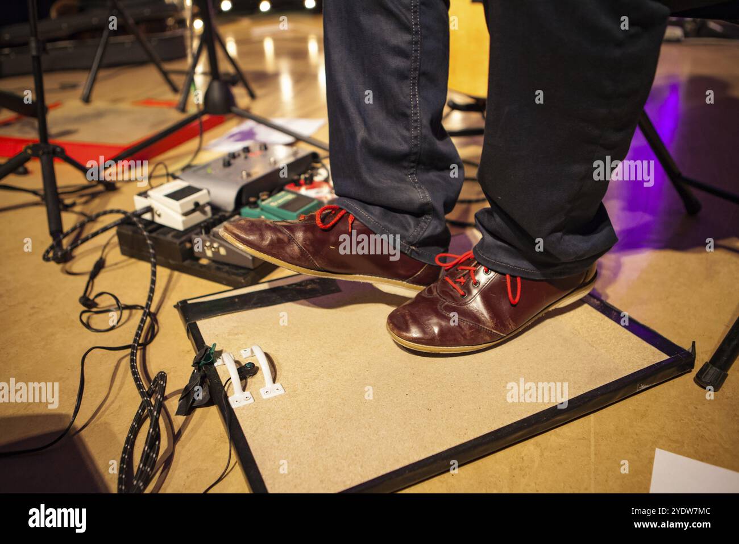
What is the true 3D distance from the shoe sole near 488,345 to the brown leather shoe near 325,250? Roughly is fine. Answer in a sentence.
distance from the shoe sole near 488,345 to the brown leather shoe near 325,250 is roughly 23 centimetres
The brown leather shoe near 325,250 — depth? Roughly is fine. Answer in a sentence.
Measured from the camera, the brown leather shoe near 325,250 is 84 centimetres away.
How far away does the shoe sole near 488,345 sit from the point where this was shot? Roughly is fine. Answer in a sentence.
The camera is separated from the shoe sole near 488,345 by 82 centimetres.
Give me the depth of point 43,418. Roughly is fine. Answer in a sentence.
As far as I can tell, point 43,418 is 77 centimetres from the camera.
